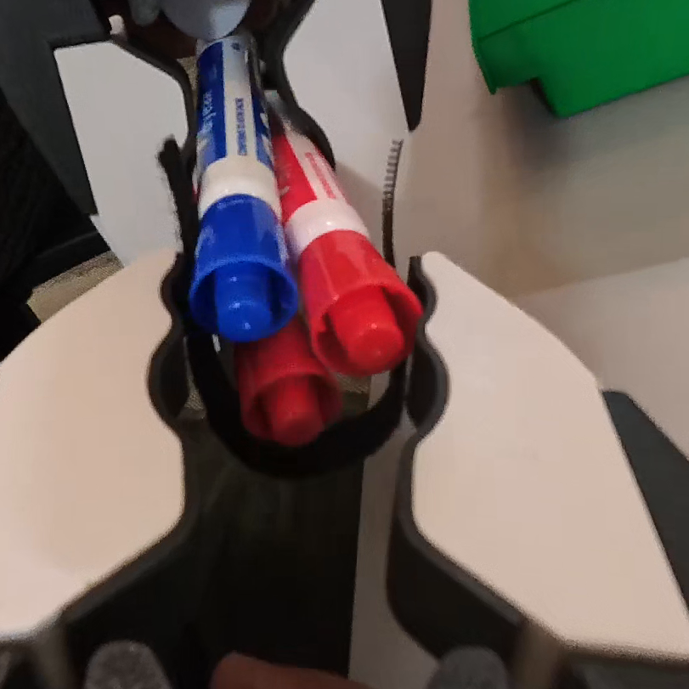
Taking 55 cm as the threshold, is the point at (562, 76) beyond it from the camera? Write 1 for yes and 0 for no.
0
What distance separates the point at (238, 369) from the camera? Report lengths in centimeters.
12.2 cm.
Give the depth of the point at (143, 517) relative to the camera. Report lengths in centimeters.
7.4 cm.
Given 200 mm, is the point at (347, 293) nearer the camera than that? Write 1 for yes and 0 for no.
1
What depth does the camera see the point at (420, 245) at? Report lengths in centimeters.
27.6 cm.
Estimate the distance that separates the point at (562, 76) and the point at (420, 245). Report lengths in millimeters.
83 mm.
